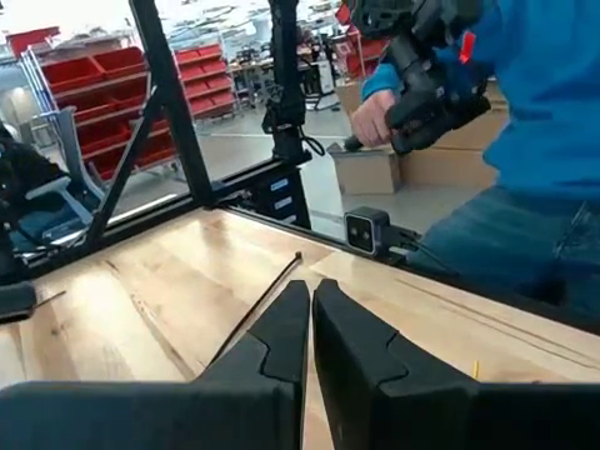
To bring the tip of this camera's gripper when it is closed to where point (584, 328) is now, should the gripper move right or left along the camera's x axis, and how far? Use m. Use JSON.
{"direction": "right", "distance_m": 0.209}

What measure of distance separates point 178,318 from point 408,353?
411 millimetres

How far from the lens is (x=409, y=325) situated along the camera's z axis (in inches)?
13.89

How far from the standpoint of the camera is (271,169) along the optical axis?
86.0cm

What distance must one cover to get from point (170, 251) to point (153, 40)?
37.1 cm

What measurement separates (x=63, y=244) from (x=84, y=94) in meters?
2.55

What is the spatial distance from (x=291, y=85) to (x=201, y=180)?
0.25 metres

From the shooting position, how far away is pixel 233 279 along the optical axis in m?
0.49

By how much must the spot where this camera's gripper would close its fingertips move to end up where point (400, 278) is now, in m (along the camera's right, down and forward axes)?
(0.099, 0.034, 0.311)

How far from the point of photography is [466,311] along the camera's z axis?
0.35 meters

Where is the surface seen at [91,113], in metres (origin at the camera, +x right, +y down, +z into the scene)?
(-1.494, -0.803, 2.808)

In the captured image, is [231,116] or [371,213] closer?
[371,213]

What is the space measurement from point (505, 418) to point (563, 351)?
31.7 cm

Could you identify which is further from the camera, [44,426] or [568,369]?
[568,369]

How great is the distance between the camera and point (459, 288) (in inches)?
15.25

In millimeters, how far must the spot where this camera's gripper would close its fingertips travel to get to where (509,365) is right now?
247

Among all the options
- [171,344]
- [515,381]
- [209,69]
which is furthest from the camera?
[209,69]

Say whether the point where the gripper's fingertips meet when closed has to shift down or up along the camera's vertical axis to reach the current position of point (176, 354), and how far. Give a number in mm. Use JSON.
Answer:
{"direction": "down", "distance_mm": 104}

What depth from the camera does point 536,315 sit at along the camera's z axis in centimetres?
33.4

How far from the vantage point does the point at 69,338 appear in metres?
0.44

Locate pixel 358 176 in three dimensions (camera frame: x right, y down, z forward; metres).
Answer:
(0.392, -0.329, 2.812)

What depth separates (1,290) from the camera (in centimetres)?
28.1

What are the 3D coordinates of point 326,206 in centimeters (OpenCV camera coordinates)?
(17.1, -11.8, 267.9)

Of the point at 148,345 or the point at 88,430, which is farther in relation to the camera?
the point at 148,345

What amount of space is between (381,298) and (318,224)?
81.00 inches

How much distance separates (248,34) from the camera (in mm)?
4022

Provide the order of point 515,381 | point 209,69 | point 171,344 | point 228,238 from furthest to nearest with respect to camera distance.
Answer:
point 209,69 > point 228,238 > point 171,344 > point 515,381
